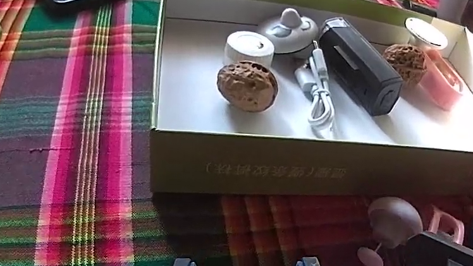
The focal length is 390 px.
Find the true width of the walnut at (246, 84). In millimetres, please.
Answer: Looks like 30 mm.
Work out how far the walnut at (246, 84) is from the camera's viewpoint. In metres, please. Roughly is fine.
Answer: The depth is 0.18 m.
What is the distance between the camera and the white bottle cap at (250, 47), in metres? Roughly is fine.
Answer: Its depth is about 0.20 m.
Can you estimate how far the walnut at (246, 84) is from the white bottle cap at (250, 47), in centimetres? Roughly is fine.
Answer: It comes to 4 cm.
